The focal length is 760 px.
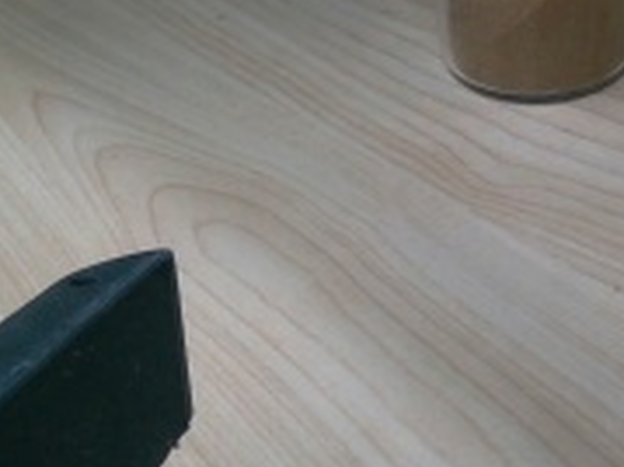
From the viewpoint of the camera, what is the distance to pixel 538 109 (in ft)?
0.571

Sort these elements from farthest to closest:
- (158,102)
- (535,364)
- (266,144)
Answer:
1. (158,102)
2. (266,144)
3. (535,364)

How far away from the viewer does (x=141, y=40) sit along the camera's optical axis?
24.5cm

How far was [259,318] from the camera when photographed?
15.0cm

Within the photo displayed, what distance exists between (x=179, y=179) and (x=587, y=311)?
0.336ft

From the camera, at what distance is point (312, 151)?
18.4 centimetres

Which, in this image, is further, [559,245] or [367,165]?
[367,165]

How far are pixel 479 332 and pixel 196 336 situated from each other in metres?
0.054

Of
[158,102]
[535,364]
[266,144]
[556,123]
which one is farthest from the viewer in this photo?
[158,102]

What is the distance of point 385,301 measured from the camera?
0.145 metres

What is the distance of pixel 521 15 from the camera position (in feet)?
0.541

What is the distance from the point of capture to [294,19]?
23.3cm

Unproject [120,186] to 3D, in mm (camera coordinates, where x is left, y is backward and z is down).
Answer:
(44, -193, -11)

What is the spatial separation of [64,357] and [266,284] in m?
0.088

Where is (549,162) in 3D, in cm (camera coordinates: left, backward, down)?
(-5.2, -16.0, -1.6)

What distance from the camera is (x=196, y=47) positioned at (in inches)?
9.25

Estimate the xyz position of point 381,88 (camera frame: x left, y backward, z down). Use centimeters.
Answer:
(-1.8, -19.6, -3.7)

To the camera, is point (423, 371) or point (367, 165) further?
point (367, 165)

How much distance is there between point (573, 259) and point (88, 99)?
0.479ft

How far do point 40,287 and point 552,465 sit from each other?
0.113 meters

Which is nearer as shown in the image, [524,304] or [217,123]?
[524,304]

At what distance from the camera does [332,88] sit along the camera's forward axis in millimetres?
202
